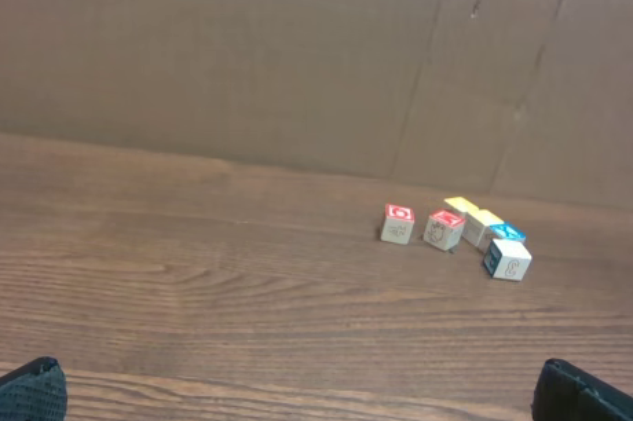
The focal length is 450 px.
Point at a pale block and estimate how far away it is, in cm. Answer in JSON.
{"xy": [507, 257], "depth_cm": 43.6}
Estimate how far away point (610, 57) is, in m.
0.550
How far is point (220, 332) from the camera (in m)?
0.335
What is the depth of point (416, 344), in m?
0.352
